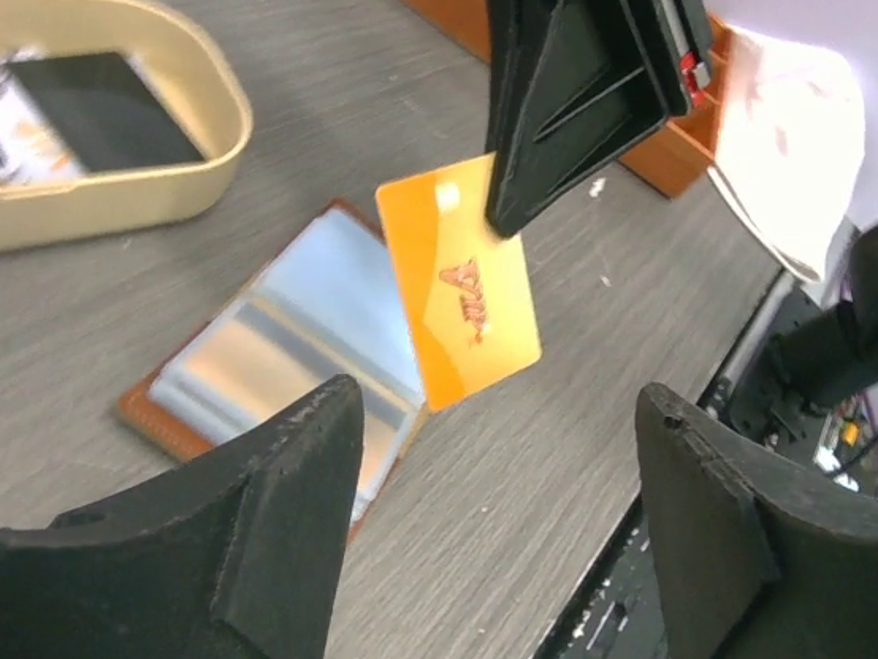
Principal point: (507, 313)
Query: Report the 3D vector pointing from the gripper's fingertips to the thin orange plastic credit card. Axes: x right, y down, z forward. Units: cm.
Result: (-1.5, -3.4, 9.5)
